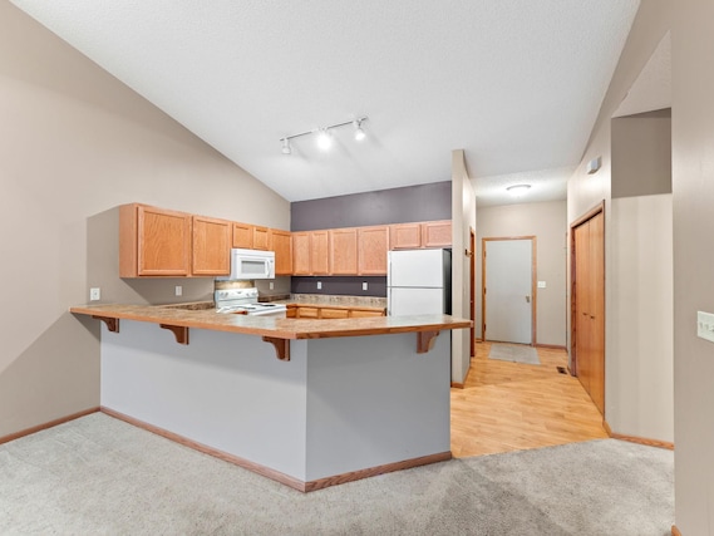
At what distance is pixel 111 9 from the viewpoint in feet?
8.74

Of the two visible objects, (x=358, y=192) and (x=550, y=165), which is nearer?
(x=550, y=165)

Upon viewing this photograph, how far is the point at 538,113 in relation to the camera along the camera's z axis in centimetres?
332

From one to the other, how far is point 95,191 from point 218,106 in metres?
1.56

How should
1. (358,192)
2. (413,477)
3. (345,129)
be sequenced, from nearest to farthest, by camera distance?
(413,477) → (345,129) → (358,192)

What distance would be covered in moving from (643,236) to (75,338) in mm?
5131

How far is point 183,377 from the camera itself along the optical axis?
2610 millimetres

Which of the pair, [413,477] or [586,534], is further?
[413,477]

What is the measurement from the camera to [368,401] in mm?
2166

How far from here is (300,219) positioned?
5.93m

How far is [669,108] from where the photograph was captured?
2.63m

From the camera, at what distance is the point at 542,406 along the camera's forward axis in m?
3.44

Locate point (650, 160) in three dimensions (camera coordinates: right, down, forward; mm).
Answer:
(2351, -866, 2697)

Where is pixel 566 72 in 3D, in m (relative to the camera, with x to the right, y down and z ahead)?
(1.76, -1.65, 2.81)

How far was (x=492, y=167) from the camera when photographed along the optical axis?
14.3 feet

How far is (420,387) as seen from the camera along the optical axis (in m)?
2.33

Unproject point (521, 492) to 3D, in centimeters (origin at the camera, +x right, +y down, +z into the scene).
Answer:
(102, 140, 207)

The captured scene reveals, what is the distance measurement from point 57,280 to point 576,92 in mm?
5061

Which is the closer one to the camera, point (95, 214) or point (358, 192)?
point (95, 214)

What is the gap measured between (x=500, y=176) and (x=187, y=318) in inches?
168

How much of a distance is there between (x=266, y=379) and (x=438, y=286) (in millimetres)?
2453

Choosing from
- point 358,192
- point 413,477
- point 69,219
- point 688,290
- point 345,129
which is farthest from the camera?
point 358,192

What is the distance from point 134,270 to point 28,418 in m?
1.50
